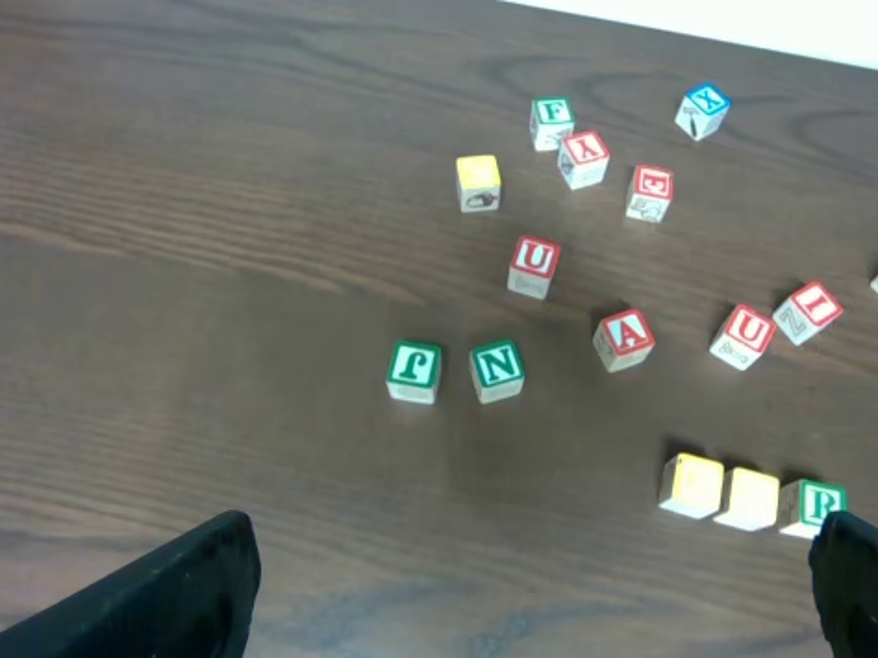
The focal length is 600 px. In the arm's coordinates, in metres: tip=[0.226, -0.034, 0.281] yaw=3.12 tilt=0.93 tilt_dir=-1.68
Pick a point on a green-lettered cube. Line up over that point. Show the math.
Green-lettered cube: at (417, 360)
Going straight down, the gripper lands at: (467, 611)
Error right in the picture ≈ -0.041 m
Error up in the picture ≈ 0.144 m
Picture right, in the arm's axes = (cos(yaw), sin(yaw)) = (cos(3.12), sin(3.12)) = (-1.000, 0.022)
Picture up, in the arm's axes = (-sin(yaw), cos(yaw)) = (-0.022, -1.000)
Move = error right · picture right + error up · picture up = -0.041 · (-1.000, 0.022) + 0.144 · (-0.022, -1.000) = (0.038, -0.145) m
Target = tip + move = (0.226, -0.034) + (0.038, -0.145) = (0.264, -0.179) m
Distance to move = √(0.038² + (-0.145)²) = 0.150 m
Lined up already (within 0.02 m)? 0.150 ≥ 0.02, so no
